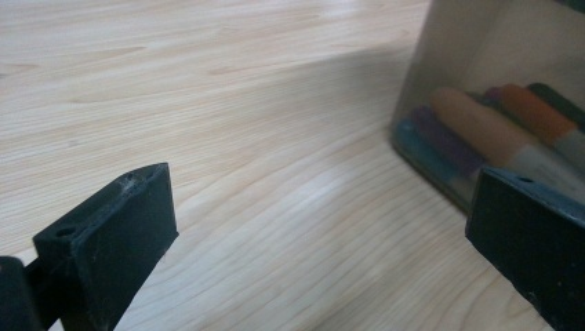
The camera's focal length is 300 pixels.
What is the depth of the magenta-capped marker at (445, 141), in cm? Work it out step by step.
Actual size ≈ 1.2 cm
Endpoints: (438, 149), (453, 133)
Size in pixels = sqrt((453 - 438)^2 + (149 - 133)^2) = 22 px
Distance = focal length * actual size / size in pixels = 300 * 1.2 / 22 = 16.4 cm
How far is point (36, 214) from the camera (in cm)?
14.1
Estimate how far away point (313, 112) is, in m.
0.212
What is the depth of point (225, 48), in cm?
25.3
